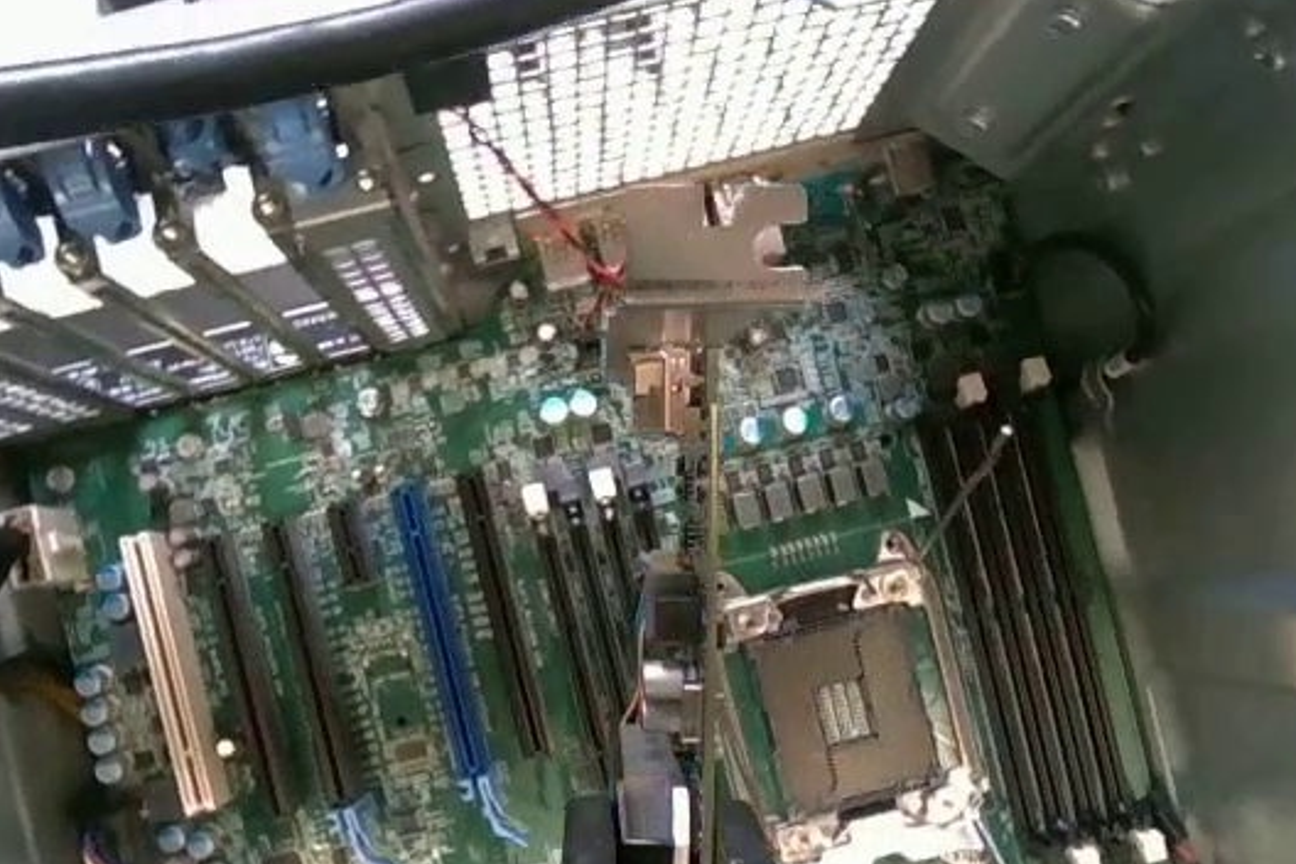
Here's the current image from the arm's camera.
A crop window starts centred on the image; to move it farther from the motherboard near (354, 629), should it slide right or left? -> right
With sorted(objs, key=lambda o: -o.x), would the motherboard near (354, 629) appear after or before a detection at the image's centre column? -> after
